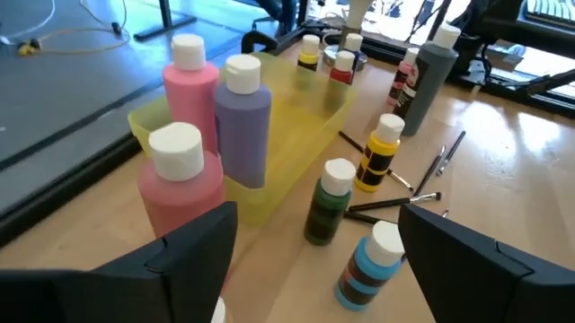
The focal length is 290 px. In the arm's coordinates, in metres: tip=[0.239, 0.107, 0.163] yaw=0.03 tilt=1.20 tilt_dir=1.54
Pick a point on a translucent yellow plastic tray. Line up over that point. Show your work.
Translucent yellow plastic tray: at (301, 113)
Going straight down, the gripper lands: below the picture
Offset right in the picture ≈ 0.031 m
Offset up in the picture ≈ 0.346 m
Picture right, in the arm's axes = (cos(yaw), sin(yaw)) = (cos(0.03), sin(0.03)) = (1.000, 0.030)
Picture up, in the arm's axes = (-sin(yaw), cos(yaw)) = (-0.030, 1.000)
Move = offset right · picture right + offset up · picture up = 0.031 · (1.000, 0.030) + 0.346 · (-0.030, 1.000) = (0.021, 0.347) m
New position = tip + move = (0.239, 0.107) + (0.021, 0.347) = (0.260, 0.454) m
Length of the move = √(0.021² + 0.347²) = 0.348 m
Lined up before the move (within 0.02 m)? 0.348 ≥ 0.02, so no
